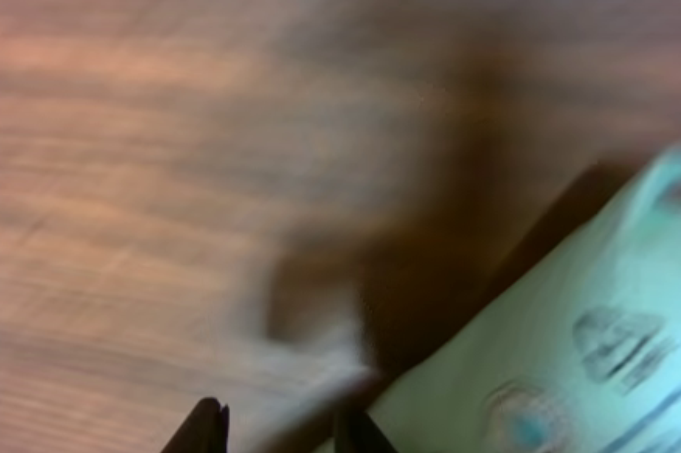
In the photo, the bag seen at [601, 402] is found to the right of the gripper.
